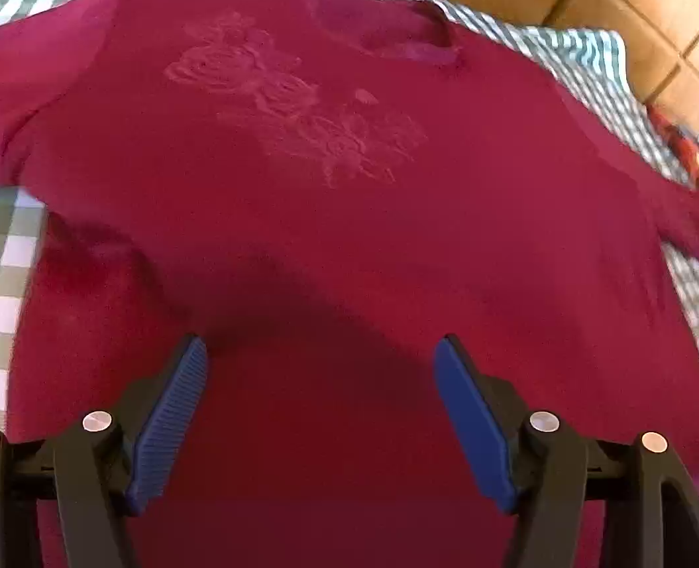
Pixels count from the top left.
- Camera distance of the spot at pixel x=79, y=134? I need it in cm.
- Roughly 12.8 cm.
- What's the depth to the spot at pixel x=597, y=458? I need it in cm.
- Maybe 7.1 cm.
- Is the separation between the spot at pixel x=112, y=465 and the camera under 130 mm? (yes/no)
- yes
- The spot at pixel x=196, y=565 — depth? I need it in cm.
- Roughly 9.8 cm.
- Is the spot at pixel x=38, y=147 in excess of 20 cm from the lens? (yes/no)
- no
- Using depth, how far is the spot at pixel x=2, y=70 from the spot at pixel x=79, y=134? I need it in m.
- Somewhere around 0.090 m.
